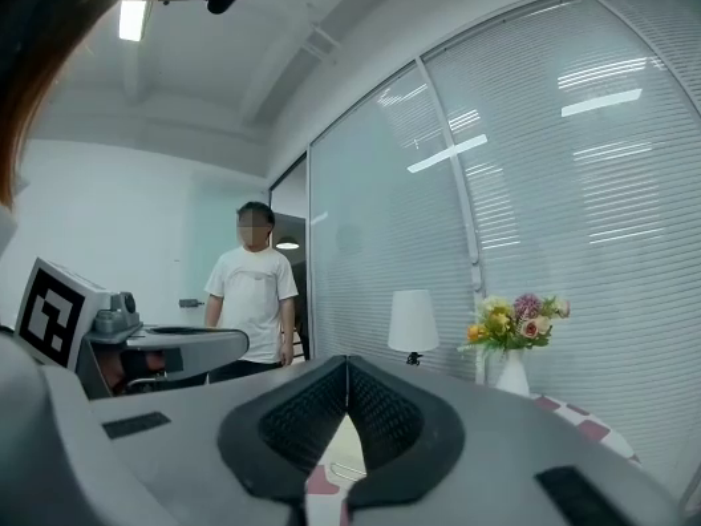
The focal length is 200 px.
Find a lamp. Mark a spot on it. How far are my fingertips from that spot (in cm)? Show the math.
Where the fingertips would meet: at (337, 348), depth ≈ 10.7 cm
Lamp: at (413, 334), depth ≈ 53.1 cm
Ahead = object depth − fingertip depth = 53.1 − 10.7 = 42.4 cm
Right of the fingertips ≈ 18.7 cm
Down from the fingertips ≈ 17.2 cm
Total distance = √(ahead² + right² + down²) = √(42.4² + 18.7² + 17.2²) = 49.4 cm
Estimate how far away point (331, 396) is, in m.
0.087
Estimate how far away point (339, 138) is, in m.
1.363
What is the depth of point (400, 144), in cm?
97.0
